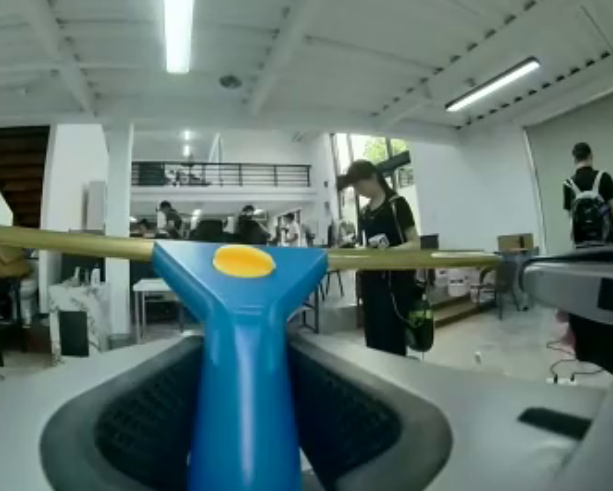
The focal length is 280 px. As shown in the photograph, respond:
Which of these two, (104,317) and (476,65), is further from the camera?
(476,65)

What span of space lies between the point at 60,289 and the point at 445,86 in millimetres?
5039

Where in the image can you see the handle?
(245, 454)

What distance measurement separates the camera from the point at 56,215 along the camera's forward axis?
8.791 feet

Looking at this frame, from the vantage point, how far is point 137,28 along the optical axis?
165.0cm

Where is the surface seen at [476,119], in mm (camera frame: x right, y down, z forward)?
(3221, -2156, 4651)

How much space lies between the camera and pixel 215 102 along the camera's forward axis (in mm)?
3210

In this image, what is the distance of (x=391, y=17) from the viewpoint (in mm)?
2047

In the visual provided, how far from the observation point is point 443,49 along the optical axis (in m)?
2.554

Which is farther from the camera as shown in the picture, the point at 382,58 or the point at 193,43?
the point at 382,58

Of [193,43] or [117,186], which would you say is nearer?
[193,43]

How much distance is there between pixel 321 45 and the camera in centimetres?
237.3

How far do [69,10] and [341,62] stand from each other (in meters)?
2.691

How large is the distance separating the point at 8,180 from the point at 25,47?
9.282 ft

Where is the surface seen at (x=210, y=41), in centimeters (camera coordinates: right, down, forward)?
(-81.5, -186.2, 204.3)

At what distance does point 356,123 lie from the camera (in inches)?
162.87

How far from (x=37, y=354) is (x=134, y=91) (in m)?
3.313

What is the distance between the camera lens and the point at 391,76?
3089mm
